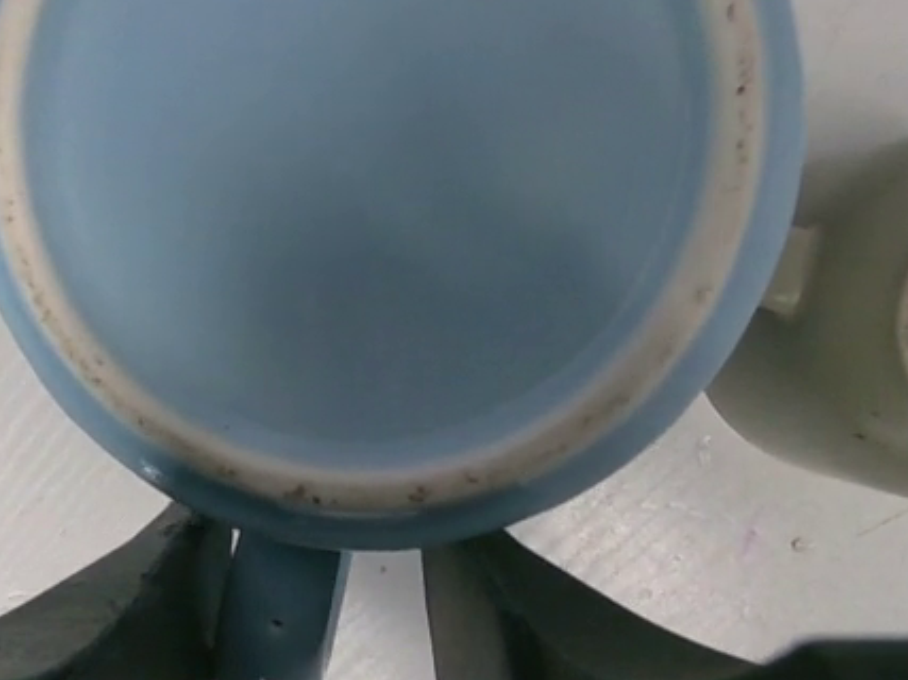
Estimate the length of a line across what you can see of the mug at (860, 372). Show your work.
Physical size ≈ 5.3 cm
Endpoints: (860, 168), (860, 483)
Size in the image = 483 - 168 = 315 px
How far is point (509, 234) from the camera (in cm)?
9.8
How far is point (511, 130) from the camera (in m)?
0.10
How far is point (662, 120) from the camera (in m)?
0.10
